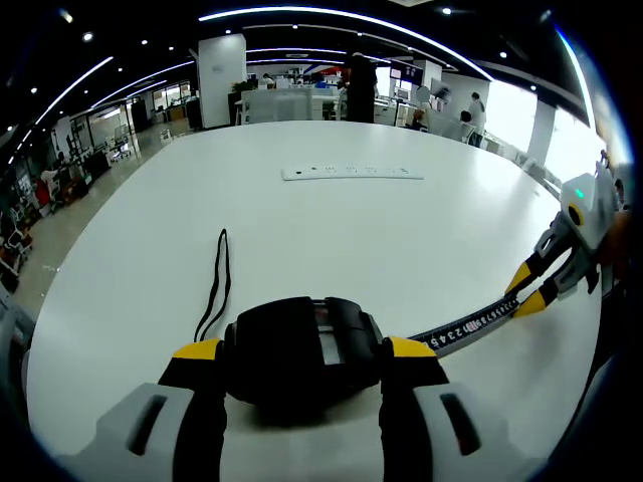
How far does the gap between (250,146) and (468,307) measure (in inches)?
22.60

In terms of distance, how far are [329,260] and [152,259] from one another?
0.697ft

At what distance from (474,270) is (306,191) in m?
0.268

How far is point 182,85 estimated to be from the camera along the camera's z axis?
3526 mm

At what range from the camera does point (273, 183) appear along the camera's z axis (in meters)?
0.340

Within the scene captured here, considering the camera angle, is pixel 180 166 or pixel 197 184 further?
pixel 180 166

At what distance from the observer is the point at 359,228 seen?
0.259 metres

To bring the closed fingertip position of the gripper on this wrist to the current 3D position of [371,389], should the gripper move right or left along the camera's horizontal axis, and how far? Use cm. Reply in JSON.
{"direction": "right", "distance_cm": 4.0}

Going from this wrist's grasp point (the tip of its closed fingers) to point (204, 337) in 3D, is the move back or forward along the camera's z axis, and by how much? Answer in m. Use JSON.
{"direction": "forward", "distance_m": 0.032}

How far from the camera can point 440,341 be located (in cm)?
14.0

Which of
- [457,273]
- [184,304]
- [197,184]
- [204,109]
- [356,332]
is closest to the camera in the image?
[356,332]

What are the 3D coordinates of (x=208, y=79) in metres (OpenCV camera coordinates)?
(-2.429, -3.862, 3.420)

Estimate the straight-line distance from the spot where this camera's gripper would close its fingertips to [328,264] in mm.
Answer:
106

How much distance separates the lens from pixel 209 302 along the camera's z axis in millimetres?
166

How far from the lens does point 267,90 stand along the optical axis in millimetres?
1180

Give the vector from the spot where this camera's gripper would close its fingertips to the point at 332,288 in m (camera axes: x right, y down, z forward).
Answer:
(0.015, -0.018, 0.076)

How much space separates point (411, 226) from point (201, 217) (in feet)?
0.954

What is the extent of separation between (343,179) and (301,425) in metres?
0.356

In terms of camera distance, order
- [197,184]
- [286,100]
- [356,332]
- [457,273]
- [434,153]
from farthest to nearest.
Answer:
[286,100] → [434,153] → [197,184] → [457,273] → [356,332]

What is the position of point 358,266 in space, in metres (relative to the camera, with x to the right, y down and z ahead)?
(0.047, 0.023, 0.212)

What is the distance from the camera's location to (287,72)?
432.6 centimetres

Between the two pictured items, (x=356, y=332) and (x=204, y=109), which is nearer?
(x=356, y=332)

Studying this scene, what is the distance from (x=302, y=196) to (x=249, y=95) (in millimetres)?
1361

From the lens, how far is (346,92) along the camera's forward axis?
232.9 cm

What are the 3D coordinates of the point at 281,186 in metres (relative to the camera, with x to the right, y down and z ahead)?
(-0.049, -0.094, 0.334)

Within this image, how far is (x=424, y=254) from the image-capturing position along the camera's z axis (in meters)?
0.228
